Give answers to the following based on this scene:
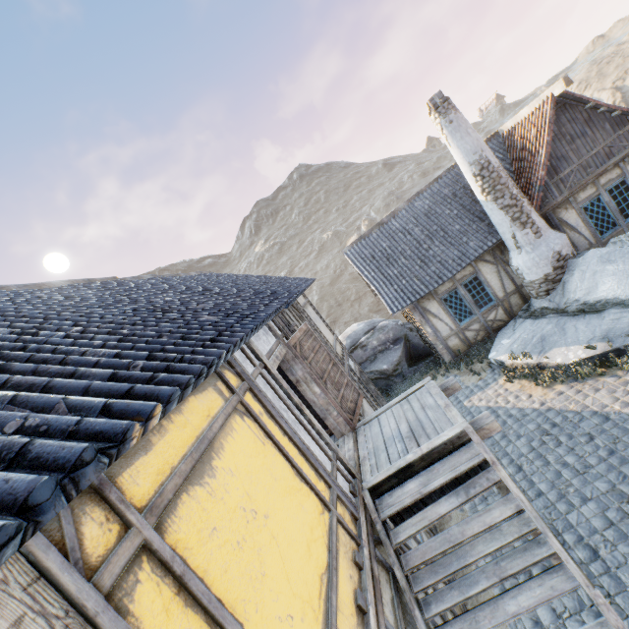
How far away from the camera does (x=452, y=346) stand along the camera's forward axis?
12.0m

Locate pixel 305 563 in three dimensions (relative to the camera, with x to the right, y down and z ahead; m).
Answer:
(-0.08, 2.18, 2.76)

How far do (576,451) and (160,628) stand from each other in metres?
7.72

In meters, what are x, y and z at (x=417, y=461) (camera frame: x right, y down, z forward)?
(1.44, 2.05, 4.39)

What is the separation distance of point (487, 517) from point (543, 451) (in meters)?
4.24

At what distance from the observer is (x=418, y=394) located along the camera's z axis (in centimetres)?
584

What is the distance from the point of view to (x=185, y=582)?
178 cm

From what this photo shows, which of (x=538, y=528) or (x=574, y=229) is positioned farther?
(x=574, y=229)

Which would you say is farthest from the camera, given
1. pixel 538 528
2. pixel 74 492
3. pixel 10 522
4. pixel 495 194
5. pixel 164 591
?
pixel 495 194

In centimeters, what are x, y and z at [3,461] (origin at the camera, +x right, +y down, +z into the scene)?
(-113, 54, 115)

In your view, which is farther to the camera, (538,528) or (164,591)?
(538,528)

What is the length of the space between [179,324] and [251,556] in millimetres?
2128

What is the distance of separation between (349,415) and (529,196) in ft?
31.5

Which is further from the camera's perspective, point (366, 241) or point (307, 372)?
point (366, 241)

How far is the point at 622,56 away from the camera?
133 ft

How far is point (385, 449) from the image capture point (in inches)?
200

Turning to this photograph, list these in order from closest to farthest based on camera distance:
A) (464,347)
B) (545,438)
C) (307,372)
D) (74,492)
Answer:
1. (74,492)
2. (307,372)
3. (545,438)
4. (464,347)

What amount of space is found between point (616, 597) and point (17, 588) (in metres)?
6.69

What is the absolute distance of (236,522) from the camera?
240 cm

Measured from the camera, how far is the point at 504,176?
9.85 m

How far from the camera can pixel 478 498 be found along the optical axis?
6801 mm

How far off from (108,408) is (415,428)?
15.1 feet

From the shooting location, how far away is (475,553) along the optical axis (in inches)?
140
